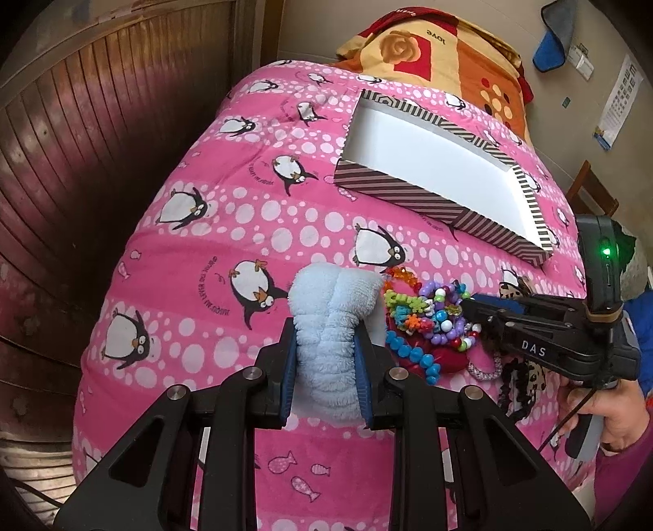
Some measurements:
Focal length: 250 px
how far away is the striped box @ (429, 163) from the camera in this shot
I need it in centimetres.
32.0 cm
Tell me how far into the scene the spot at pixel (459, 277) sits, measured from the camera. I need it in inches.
9.2 in
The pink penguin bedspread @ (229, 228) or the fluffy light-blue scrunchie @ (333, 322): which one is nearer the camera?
the fluffy light-blue scrunchie
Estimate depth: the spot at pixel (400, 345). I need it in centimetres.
17.1 cm
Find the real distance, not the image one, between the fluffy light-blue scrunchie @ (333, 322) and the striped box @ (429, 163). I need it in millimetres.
315 mm
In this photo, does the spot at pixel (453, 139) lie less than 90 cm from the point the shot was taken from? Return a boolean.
true
